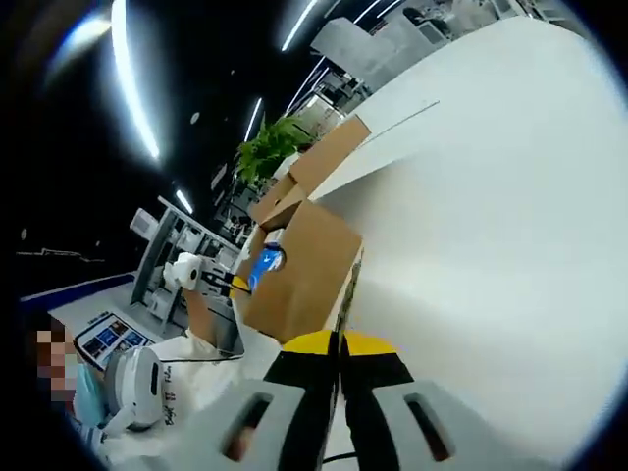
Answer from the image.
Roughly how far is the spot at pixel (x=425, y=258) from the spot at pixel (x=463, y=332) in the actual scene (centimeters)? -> about 8.5 centimeters
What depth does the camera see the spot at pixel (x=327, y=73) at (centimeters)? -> about 391.9 centimeters
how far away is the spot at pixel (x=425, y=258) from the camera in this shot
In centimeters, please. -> about 18.6 centimeters
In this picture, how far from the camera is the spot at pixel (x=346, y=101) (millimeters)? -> about 4294 millimeters
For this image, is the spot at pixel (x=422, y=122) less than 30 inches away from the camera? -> yep
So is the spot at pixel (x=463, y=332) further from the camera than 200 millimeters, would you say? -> nope
